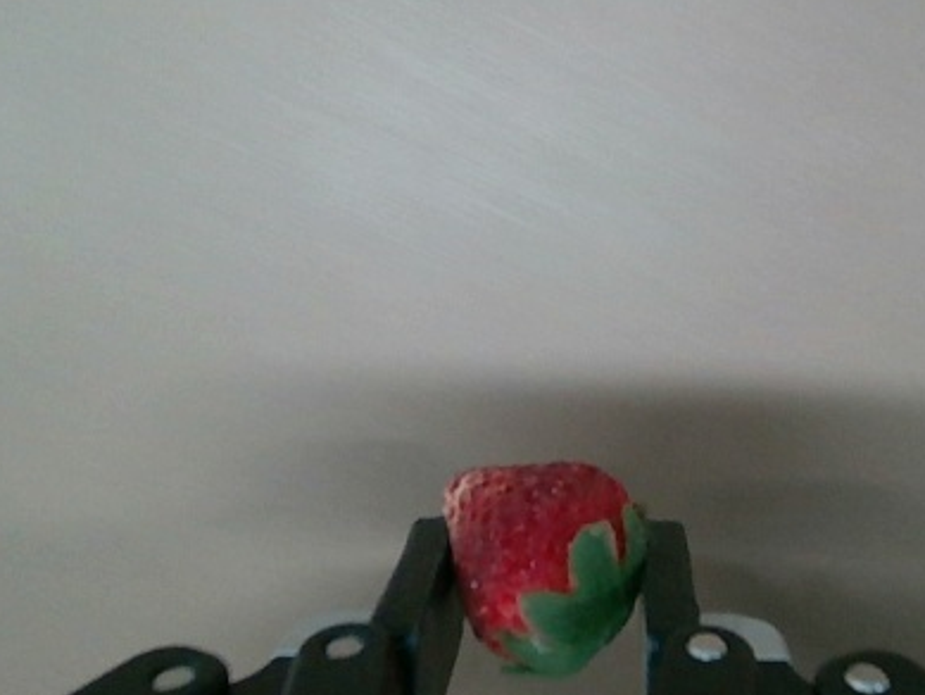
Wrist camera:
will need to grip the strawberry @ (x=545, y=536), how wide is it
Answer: The real-world width of the strawberry @ (x=545, y=536) is close to 0.029 m.
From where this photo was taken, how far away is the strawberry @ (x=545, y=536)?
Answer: Relative to the camera, the strawberry @ (x=545, y=536) sits at a depth of 0.135 m.
